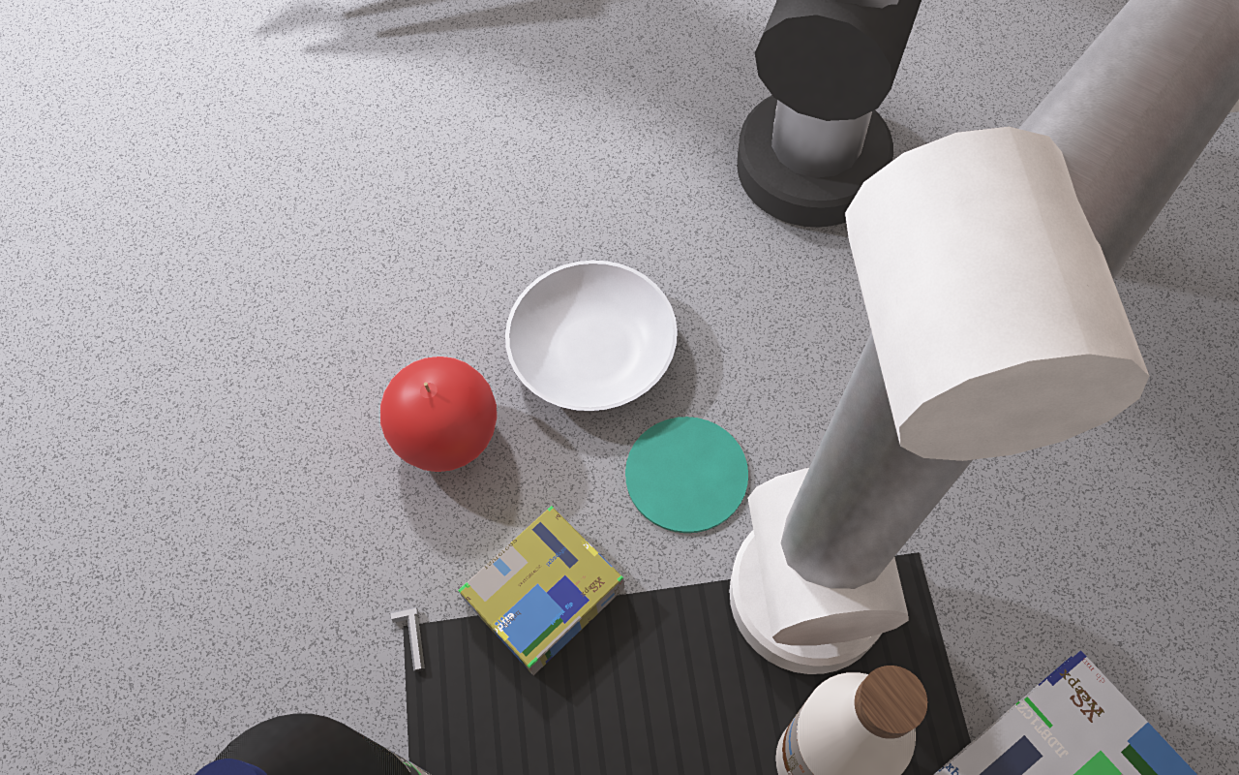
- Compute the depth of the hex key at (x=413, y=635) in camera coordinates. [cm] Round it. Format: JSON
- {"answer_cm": 72}
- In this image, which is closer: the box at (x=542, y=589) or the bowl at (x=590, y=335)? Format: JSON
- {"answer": "box"}
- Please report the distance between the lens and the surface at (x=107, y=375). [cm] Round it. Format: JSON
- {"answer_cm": 83}
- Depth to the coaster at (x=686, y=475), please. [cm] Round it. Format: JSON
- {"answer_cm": 77}
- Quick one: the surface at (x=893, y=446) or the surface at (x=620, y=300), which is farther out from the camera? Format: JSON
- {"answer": "surface at (x=620, y=300)"}
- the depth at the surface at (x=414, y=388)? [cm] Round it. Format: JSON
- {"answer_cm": 73}
